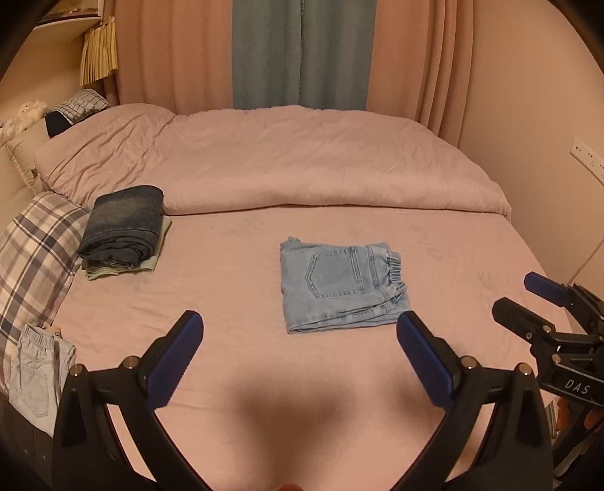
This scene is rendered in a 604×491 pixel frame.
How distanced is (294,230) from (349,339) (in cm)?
28.6

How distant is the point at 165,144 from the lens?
76.9cm

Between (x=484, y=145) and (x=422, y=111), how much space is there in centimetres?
45.2

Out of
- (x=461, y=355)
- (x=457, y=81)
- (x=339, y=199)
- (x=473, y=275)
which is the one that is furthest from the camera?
(x=457, y=81)

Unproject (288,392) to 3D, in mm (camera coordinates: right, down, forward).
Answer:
(-19, 216, 296)

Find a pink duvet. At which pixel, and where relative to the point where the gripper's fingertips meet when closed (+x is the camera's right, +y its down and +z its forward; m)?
(283, 158), offset (-0.054, -0.295, 0.527)

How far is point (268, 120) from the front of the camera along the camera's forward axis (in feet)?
2.98

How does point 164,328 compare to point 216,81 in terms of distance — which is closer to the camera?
point 164,328

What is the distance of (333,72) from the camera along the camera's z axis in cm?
97.3

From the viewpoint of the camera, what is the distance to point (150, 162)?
675 millimetres

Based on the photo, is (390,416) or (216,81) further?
(216,81)

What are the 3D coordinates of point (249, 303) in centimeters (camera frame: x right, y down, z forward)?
(-9.5, 10.2, 40.6)

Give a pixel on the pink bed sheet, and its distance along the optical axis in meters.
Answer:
(226, 301), 0.404 meters

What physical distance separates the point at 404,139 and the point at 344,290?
787 mm

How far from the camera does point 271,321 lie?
38.0cm

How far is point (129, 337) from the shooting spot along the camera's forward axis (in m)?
0.32

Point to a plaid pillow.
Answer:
(33, 256)

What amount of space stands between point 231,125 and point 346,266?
805 millimetres

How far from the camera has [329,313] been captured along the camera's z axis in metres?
0.38

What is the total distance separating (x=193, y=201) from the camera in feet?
1.83
